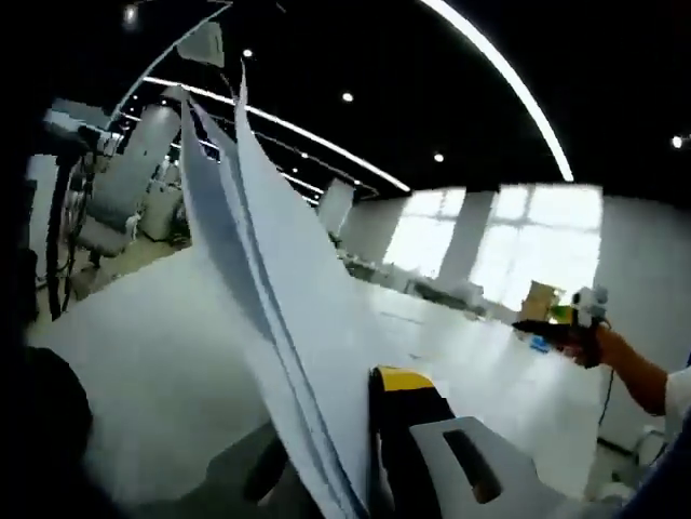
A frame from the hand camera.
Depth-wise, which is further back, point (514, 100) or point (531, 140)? Point (531, 140)
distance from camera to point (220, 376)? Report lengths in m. 0.16 m
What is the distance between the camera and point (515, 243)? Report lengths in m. 2.87 m
